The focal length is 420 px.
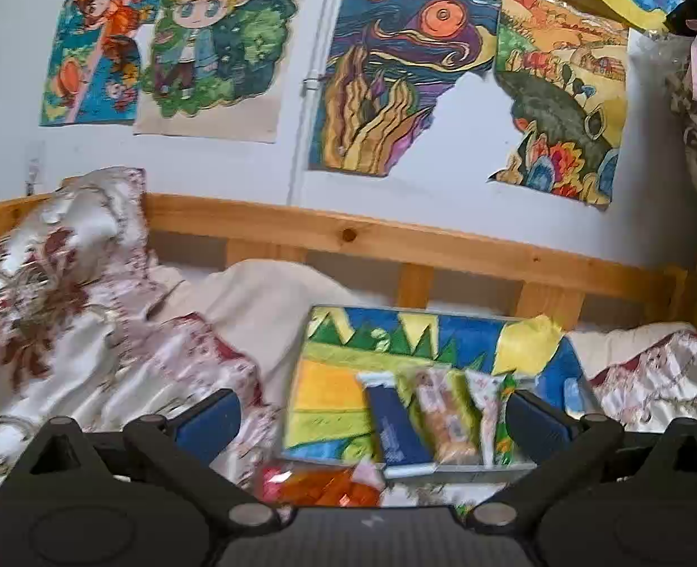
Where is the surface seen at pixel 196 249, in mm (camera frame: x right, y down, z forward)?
(-227, -51, 593)

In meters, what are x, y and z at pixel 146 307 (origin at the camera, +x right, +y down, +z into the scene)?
(-0.226, 0.025, 0.425)

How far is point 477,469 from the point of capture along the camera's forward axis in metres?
0.336

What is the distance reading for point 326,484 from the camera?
30.4 centimetres

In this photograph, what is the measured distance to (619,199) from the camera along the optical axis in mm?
608

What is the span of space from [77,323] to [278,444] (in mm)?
243

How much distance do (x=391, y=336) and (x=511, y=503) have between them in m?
0.478

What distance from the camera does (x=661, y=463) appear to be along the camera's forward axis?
5.9cm

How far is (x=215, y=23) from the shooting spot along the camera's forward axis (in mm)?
553

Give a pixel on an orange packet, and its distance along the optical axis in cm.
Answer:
[326, 487], 30.3 cm

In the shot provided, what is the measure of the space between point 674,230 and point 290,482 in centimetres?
78.1

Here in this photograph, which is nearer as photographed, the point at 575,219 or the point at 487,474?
the point at 487,474

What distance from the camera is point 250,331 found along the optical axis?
47.9cm

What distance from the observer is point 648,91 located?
0.549 metres

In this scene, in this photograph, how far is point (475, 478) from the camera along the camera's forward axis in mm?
342

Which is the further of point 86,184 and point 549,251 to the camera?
point 549,251

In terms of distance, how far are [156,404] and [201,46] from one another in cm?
54.3

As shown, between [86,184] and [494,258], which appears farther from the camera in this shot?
[494,258]
